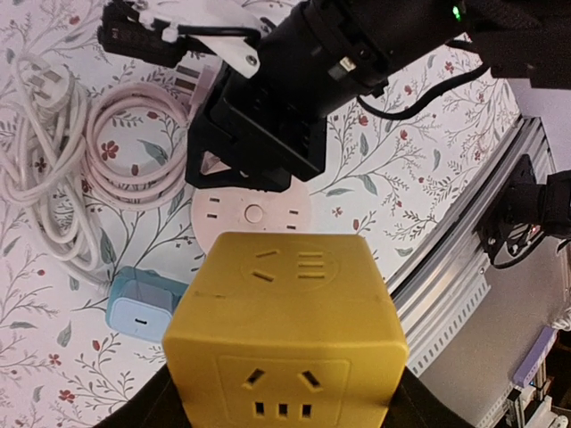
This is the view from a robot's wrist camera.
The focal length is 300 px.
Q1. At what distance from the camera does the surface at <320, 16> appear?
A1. about 4.4 inches

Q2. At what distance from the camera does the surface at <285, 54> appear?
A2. about 5.1 inches

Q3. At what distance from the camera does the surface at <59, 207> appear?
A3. about 8.5 inches

